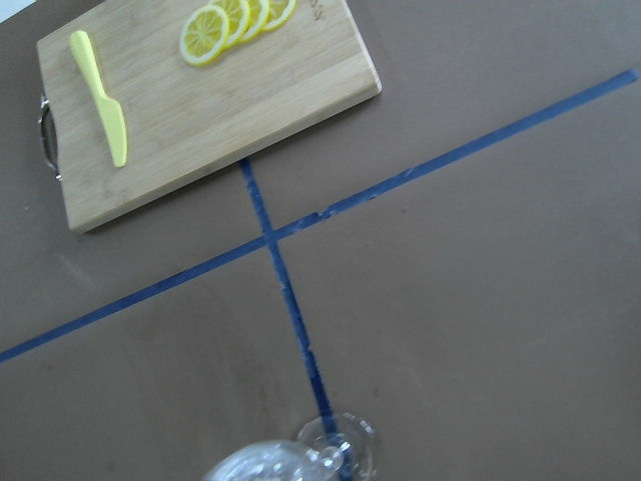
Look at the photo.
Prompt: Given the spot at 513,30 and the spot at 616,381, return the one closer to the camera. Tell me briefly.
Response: The closer one is the spot at 616,381.

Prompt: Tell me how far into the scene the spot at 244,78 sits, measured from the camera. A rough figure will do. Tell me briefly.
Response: 17 in.

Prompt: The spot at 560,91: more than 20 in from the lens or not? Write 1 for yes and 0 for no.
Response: 0

